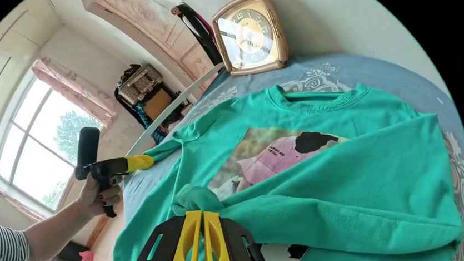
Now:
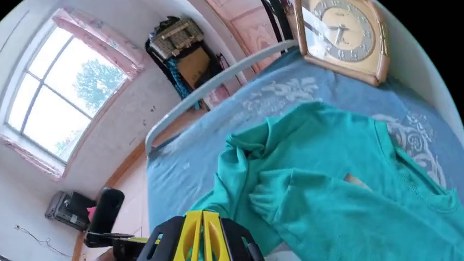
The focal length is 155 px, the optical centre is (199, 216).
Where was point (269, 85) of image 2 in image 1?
[206, 103]
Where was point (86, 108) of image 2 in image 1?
[69, 160]
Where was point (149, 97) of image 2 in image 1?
[125, 141]
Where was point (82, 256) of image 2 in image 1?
out of view
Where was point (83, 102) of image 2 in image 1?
[65, 155]
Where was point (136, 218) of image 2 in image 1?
hidden
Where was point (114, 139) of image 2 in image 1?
hidden
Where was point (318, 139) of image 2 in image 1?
[229, 121]
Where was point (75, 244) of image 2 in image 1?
out of view
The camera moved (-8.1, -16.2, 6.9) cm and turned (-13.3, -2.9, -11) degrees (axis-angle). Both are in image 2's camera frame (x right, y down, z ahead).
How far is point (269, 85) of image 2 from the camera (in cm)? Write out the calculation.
Same point in image 1: (206, 103)
Lens distortion: too large to triangulate
Depth ≈ 39.1 cm
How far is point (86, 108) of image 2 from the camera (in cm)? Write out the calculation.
Same point in image 1: (69, 160)
Lens distortion: too large to triangulate
Depth ≈ 184.1 cm
